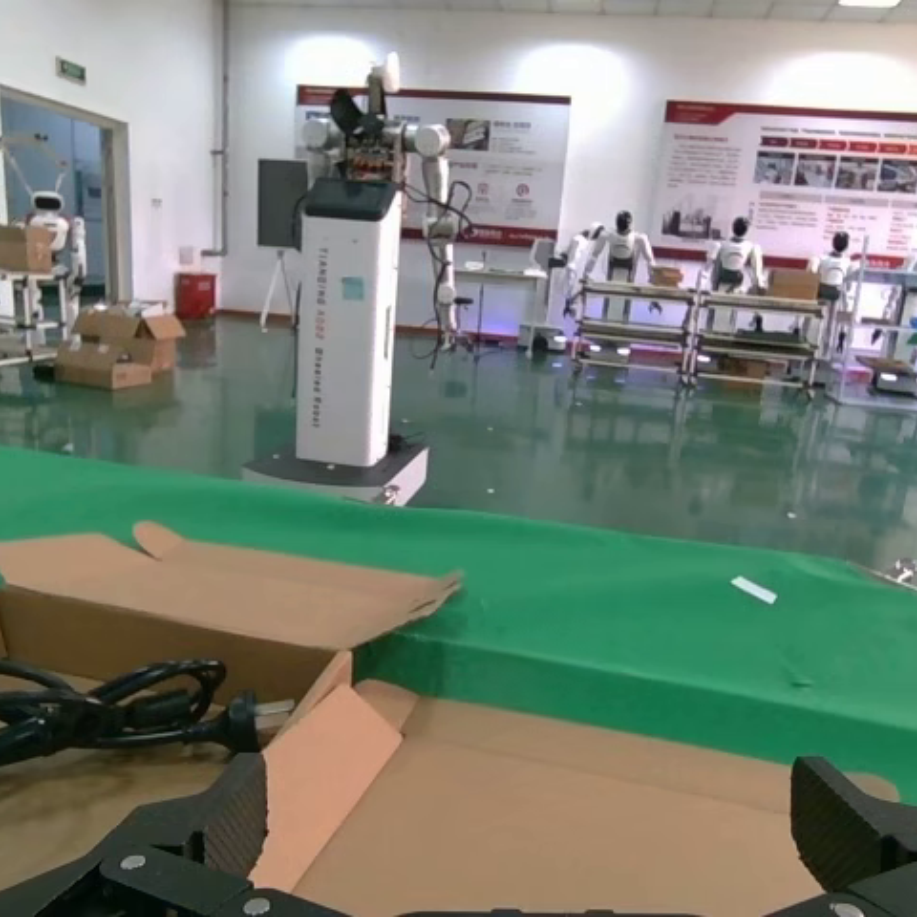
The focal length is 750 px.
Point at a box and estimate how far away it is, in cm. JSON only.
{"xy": [788, 285], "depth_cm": 566.3}
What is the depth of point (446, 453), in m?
3.843
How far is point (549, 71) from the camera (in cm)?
615.6
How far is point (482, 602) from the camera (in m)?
0.612
